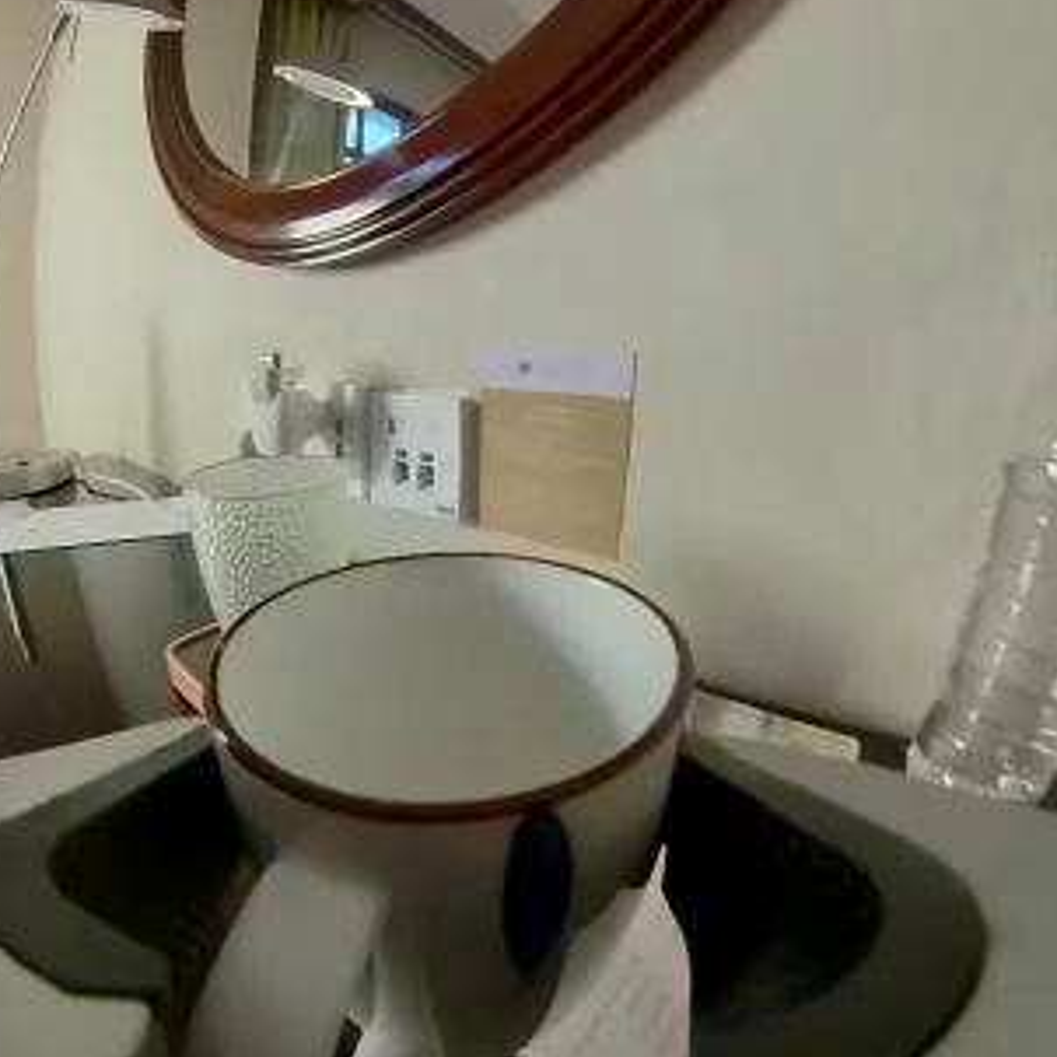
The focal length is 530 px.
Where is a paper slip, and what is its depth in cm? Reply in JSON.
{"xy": [78, 526], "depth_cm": 45.9}
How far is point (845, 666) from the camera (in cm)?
22.5
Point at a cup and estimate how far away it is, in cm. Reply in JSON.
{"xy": [274, 526], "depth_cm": 21.0}
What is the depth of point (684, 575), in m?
0.274
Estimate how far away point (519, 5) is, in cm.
25.9
